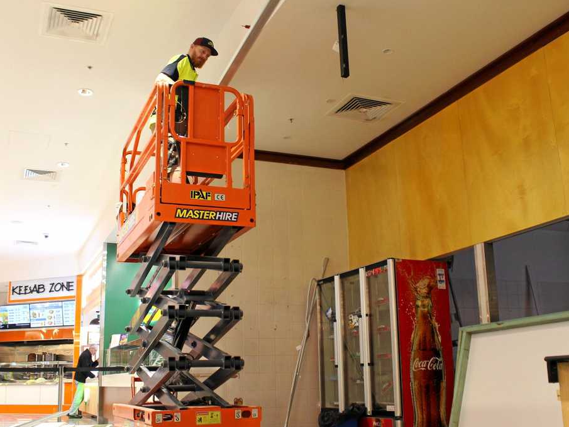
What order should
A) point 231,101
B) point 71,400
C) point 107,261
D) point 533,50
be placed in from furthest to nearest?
point 71,400, point 107,261, point 231,101, point 533,50

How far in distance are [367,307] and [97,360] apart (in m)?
7.06

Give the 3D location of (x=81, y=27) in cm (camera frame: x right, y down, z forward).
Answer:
(-205, -187, 640)

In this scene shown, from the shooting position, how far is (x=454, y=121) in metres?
7.10

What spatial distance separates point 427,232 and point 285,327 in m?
2.39

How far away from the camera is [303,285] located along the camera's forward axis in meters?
8.71

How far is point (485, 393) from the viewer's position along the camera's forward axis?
4.83m

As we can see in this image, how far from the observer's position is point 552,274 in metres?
6.78

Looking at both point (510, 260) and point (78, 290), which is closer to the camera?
point (510, 260)

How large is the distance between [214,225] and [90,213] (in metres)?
9.13

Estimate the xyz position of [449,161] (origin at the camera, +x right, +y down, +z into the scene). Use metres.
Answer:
(1.86, -0.58, 7.12)

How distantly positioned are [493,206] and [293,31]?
8.77ft

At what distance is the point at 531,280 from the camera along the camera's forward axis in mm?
6949

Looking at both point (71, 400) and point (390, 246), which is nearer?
point (390, 246)

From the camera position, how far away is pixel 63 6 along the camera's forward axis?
6021mm

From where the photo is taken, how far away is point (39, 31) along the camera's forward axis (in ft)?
21.0

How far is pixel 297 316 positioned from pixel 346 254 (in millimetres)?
1175

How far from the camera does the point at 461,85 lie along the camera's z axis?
6.99 metres

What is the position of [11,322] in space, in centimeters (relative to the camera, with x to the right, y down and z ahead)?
(-835, 332, 1938)

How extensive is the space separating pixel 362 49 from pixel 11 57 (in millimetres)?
3821

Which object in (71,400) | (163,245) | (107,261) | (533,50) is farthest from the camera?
(71,400)

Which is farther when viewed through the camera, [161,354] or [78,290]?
[78,290]

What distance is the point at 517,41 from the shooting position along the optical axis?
6159 mm
